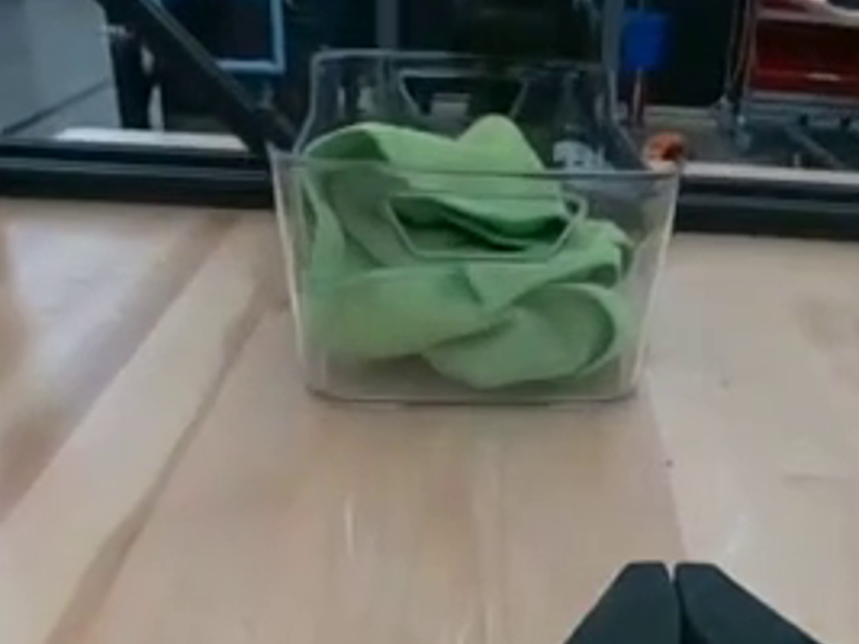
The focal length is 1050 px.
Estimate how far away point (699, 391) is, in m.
0.475
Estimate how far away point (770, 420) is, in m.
0.457
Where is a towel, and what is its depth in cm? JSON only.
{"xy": [468, 268], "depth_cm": 42.7}
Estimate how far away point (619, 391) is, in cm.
46.0
